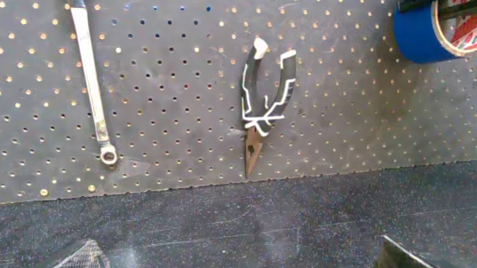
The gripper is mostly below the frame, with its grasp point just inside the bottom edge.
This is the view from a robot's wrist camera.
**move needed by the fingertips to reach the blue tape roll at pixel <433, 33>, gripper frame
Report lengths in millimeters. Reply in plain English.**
Should be 186 mm to the right, 50 mm up and 249 mm forward.

